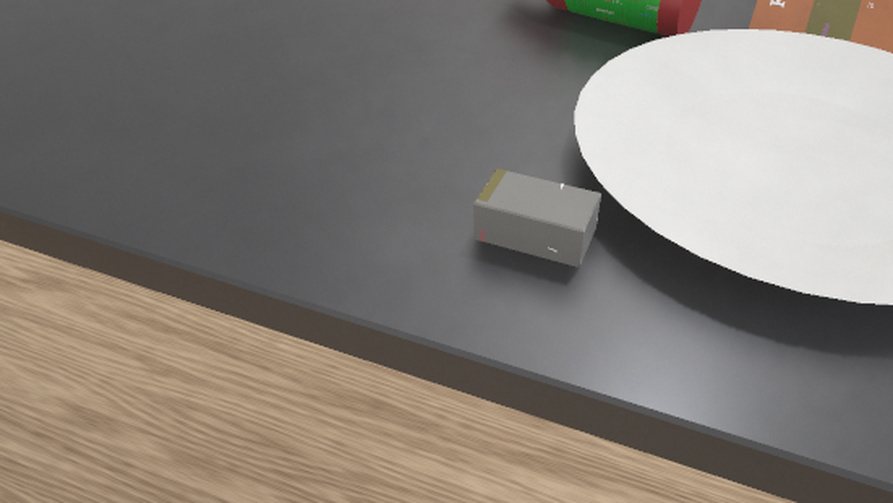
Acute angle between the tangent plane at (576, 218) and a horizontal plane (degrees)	1
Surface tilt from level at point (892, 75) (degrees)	19
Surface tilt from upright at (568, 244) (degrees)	0
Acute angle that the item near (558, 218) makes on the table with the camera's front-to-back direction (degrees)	62
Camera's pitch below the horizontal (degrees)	43
